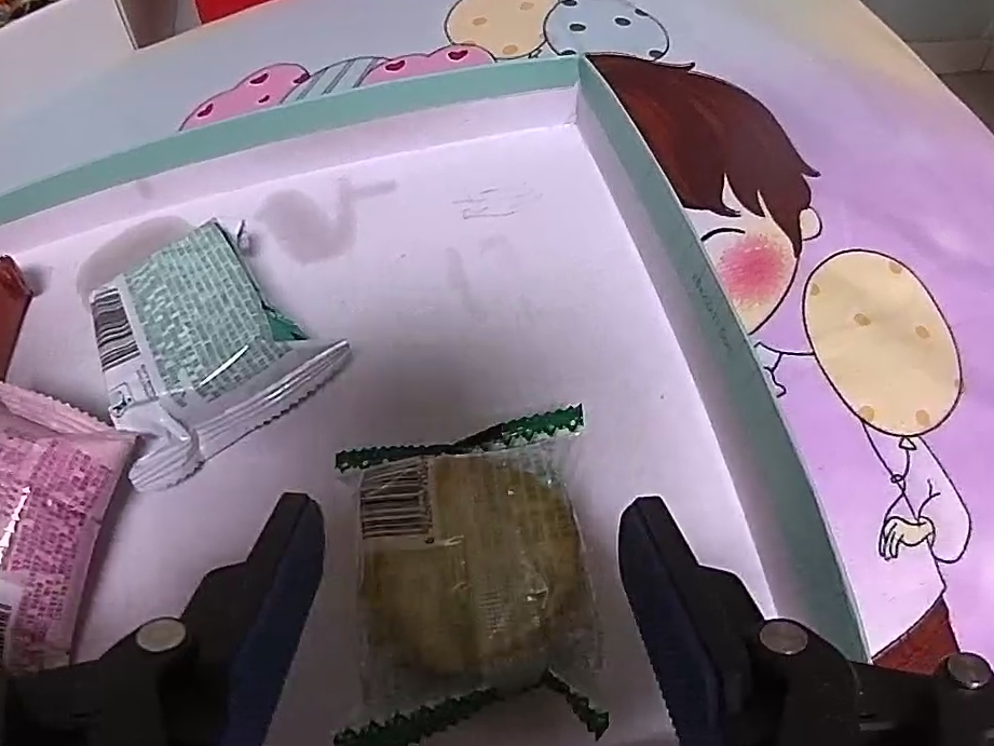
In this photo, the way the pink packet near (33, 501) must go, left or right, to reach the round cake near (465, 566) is right.
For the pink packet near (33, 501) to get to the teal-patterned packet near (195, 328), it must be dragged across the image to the right.
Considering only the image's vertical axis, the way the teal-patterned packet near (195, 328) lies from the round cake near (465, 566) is up.
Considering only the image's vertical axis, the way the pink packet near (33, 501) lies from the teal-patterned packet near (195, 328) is down.
